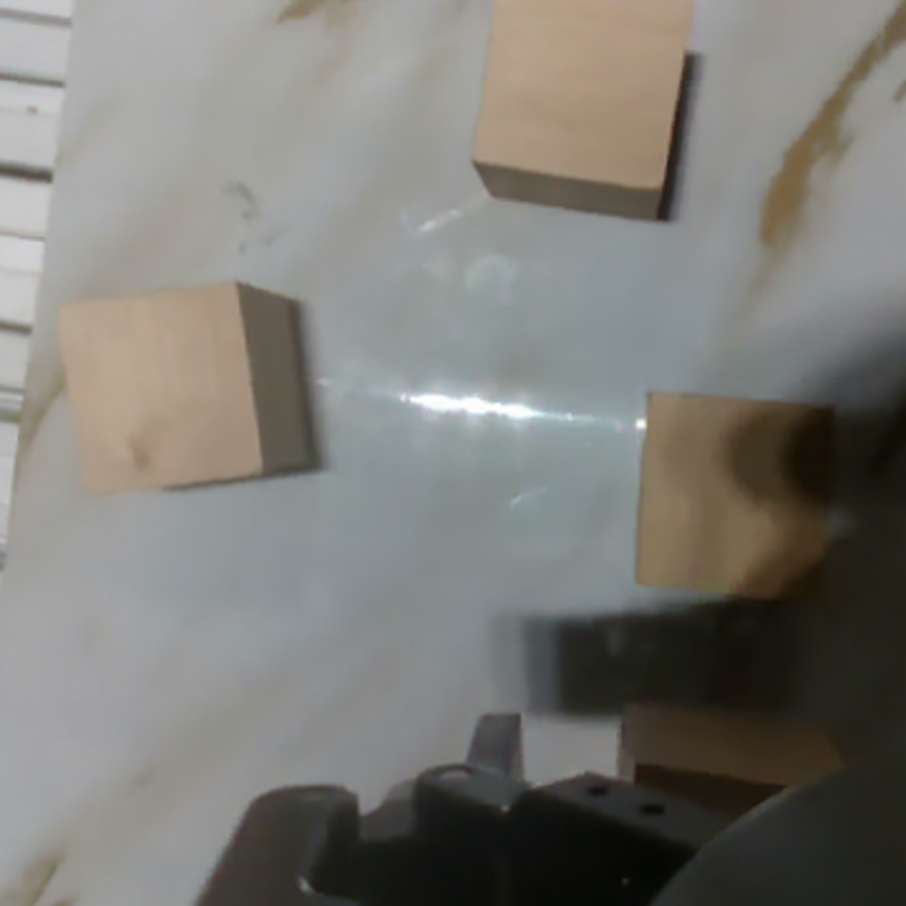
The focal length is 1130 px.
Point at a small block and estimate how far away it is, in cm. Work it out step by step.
Position in the image: (733, 451)
Endpoints: (728, 596), (741, 400)
Span in pixels = sqrt((741 - 728)^2 + (596 - 400)^2) = 196 px
Physical span ≈ 5.0 cm
Depth = focal length * physical span / span in pixels = 1130 * 5.0 / 196 = 28.8 cm
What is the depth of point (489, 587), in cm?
34.4
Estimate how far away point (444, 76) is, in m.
0.338
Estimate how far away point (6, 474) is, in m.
0.349
